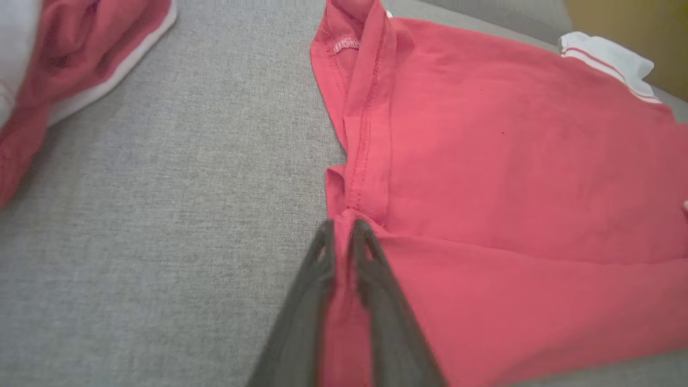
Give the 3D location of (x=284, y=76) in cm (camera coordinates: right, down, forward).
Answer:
(-3.6, -7.8, 15.7)

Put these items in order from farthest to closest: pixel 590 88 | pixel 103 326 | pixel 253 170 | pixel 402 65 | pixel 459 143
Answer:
pixel 590 88, pixel 402 65, pixel 459 143, pixel 253 170, pixel 103 326

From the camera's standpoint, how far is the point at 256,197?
0.121 meters

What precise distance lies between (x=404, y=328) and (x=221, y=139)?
0.391ft

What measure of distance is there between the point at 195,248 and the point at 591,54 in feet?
1.242

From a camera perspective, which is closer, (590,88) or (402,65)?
(402,65)

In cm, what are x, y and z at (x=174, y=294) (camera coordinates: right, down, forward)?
(-6.5, 3.4, 9.9)

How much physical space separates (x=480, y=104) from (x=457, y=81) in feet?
0.082

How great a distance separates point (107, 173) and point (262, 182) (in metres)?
0.067

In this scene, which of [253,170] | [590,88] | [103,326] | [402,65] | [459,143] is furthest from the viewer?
[590,88]

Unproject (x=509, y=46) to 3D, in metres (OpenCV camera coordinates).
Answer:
(0.137, -0.132, 0.212)

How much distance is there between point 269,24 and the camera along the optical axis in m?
0.179

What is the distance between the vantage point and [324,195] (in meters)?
0.129

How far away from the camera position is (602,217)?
0.167 metres

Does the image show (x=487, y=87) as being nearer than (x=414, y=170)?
No

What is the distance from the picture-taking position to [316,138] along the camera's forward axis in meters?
0.142

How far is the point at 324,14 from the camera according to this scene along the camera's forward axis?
6.49 inches

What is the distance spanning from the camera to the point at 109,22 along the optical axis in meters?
0.122

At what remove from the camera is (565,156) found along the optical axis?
0.183 m

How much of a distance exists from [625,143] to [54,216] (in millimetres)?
375

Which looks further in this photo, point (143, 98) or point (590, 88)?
point (590, 88)

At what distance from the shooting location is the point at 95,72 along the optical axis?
0.123 m

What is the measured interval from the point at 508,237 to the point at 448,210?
0.124 feet
